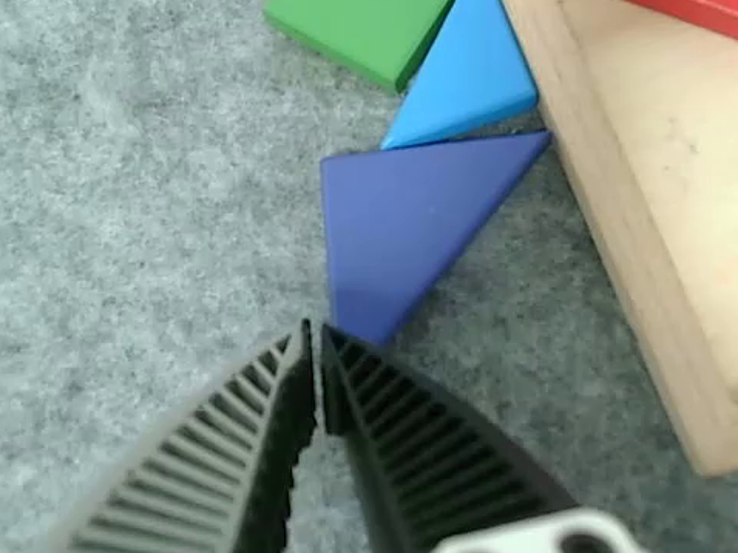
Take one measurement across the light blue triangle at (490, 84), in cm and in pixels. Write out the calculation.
Real size ≈ 2.5 cm
Edges: (429, 52), (535, 107)
Size in pixels = √((535 − 429)² + (107 − 52)²) = 119 px
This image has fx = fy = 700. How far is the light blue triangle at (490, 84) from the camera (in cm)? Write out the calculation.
Distance from the camera = focal length × real size ÷ size in pixels = 700 × 2.5 ÷ 119 = 14.7 cm
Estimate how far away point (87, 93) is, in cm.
16.4
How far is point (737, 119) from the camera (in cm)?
14.1
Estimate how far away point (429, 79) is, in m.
0.144
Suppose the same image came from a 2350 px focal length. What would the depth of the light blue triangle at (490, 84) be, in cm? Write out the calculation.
Distance from the camera = focal length × real size ÷ size in pixels = 2350 × 2.5 ÷ 119 = 49.4 cm
